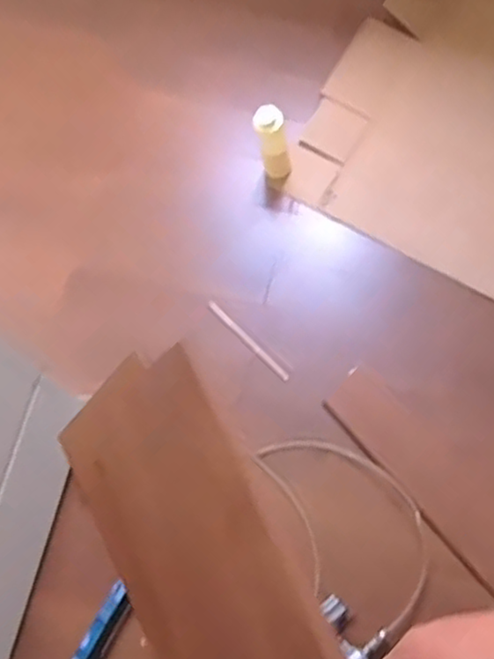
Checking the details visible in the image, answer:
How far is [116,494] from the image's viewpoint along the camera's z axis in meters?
0.539

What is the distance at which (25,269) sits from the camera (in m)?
1.712

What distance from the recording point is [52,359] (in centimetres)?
164.7

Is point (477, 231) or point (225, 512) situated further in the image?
point (477, 231)

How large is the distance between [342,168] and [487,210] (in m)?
0.364

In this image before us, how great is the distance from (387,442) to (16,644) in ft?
2.814

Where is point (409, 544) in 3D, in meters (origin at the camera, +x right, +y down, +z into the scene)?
(0.342, 0.456, 1.373)

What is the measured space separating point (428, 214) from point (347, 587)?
0.874 meters

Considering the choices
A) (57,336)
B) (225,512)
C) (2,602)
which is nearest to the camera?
(225,512)

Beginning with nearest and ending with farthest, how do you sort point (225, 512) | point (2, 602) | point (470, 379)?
point (225, 512) < point (2, 602) < point (470, 379)

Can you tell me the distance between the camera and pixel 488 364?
150.1 cm

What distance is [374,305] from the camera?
1.568 meters

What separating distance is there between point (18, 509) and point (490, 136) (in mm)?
1367

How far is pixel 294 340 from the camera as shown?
156.0cm

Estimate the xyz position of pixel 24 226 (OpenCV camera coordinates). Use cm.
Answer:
(-53.5, -24.3, 173.2)

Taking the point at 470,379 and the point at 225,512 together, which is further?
the point at 470,379

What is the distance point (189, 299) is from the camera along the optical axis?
1.647 m

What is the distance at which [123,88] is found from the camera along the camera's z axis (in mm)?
1755

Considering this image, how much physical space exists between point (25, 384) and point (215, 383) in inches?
18.24

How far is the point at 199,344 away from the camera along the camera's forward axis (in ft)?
5.170

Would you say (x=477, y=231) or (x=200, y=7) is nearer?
(x=477, y=231)

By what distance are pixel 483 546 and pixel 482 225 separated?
29.24 inches

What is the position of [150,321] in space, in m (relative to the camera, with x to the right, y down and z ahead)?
(-0.228, -0.016, 1.654)
